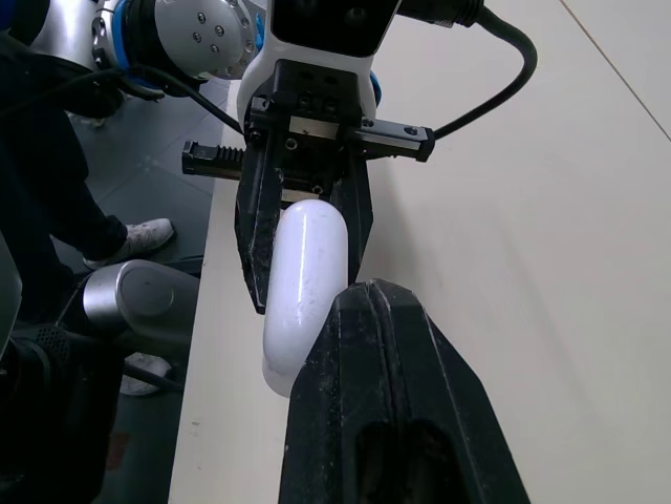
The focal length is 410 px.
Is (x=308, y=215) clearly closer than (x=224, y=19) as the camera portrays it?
Yes

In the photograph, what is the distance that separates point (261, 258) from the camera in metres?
0.123

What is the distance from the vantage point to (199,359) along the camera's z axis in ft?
0.855

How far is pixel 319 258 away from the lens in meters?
0.103

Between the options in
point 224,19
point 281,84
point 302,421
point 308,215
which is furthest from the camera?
point 224,19

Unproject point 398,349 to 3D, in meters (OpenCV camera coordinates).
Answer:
(0.010, 0.015, 0.066)

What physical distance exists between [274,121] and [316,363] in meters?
0.120

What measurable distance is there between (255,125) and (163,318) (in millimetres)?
324

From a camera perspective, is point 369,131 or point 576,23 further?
point 576,23

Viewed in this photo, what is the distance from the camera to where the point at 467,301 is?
0.269 metres

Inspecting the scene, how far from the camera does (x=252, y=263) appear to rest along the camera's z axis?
4.76 inches

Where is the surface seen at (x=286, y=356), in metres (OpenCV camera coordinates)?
(-0.011, 0.023, 0.091)

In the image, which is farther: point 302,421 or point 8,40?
point 8,40

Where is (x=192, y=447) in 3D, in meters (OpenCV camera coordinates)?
(-0.083, 0.110, 0.232)

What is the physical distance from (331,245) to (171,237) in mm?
1228

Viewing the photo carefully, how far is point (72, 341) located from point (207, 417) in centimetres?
22.0

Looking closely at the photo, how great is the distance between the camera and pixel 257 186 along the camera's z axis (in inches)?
5.86

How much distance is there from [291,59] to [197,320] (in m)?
0.183

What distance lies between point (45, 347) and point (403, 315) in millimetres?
399

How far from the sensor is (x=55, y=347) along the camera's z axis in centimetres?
36.3

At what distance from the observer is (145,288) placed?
16.44 inches

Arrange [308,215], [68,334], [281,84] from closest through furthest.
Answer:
[308,215], [281,84], [68,334]

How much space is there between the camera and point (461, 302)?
26.8 cm
